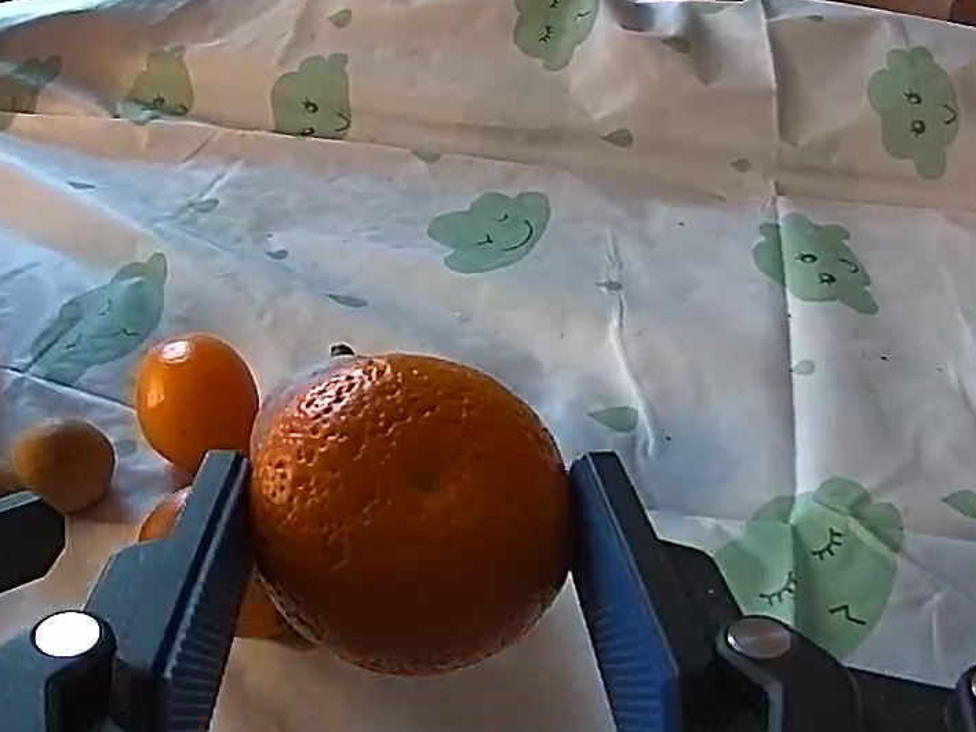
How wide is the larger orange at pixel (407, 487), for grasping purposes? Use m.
Around 0.042 m.
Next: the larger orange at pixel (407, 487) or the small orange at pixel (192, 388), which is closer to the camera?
The larger orange.
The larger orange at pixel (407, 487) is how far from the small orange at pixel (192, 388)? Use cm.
Around 12.8 cm.
